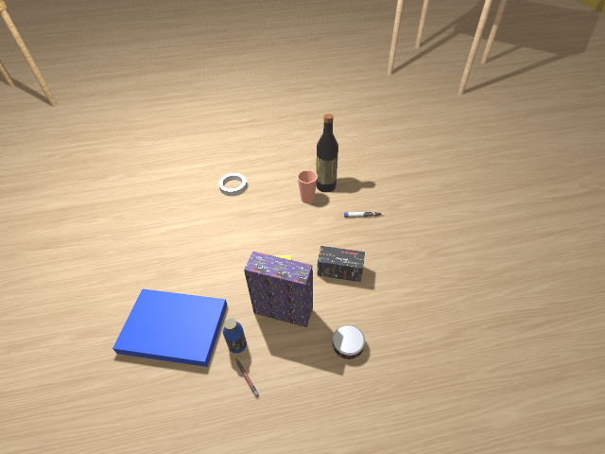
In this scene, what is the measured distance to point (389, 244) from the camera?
1.271 m

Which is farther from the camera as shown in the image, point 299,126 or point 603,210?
point 299,126

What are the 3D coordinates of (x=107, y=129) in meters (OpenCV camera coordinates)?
(-0.889, -0.445, 1.752)

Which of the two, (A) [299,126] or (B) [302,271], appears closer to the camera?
(B) [302,271]

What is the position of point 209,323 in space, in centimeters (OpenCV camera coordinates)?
(-25.5, 26.6, 105.5)

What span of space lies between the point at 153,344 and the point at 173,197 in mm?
606

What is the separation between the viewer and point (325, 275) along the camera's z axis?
3.887ft

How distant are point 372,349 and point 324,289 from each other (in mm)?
224

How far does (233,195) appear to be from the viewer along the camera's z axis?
4.717 ft

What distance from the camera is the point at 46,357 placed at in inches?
40.81

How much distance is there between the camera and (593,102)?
5.957 feet

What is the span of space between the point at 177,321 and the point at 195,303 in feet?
0.225

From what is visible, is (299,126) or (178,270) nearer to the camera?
(178,270)

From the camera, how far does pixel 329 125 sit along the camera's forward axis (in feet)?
4.109

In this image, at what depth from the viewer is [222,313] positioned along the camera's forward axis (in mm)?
1092

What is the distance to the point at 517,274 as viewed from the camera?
46.50 inches

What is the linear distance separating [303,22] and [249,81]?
83.2cm
